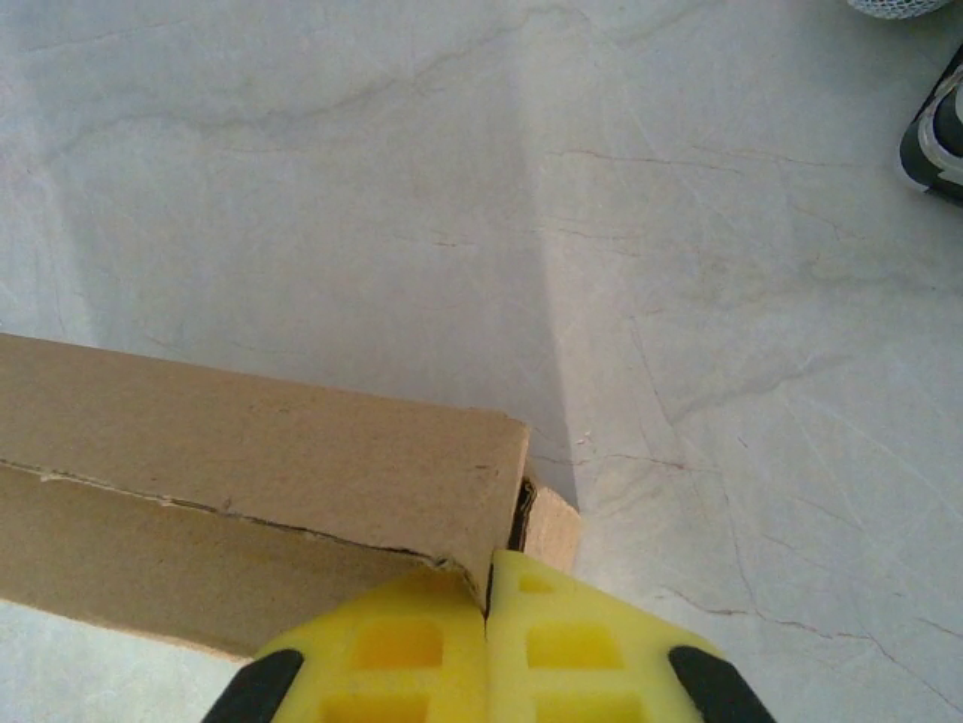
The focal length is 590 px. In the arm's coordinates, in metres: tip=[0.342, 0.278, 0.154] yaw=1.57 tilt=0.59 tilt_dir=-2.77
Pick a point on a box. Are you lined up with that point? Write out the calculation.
Box: pixel (196, 505)
Spot straight below the gripper: (569, 484)
Error right in the image: about -0.043 m
Error up in the image: about 0.013 m (as if seen from straight overhead; perspective puts the point's pixel below the landing spot)
Image right, in the arm's axes = (cos(yaw), sin(yaw)) = (cos(1.57), sin(1.57)) = (0.001, 1.000)
Image up, in the arm's axes = (-sin(yaw), cos(yaw)) = (-1.000, 0.001)
Move = error right * image right + error up * image up = -0.043 * (0.001, 1.000) + 0.013 * (-1.000, 0.001) = (-0.013, -0.043) m
Target = tip + move = (0.342, 0.278) + (-0.013, -0.043) = (0.329, 0.235) m
Length of the move = sqrt((-0.013)^2 + (-0.043)^2) = 0.045 m
Lined up (within 0.02 m)? 0.045 >= 0.02, so no
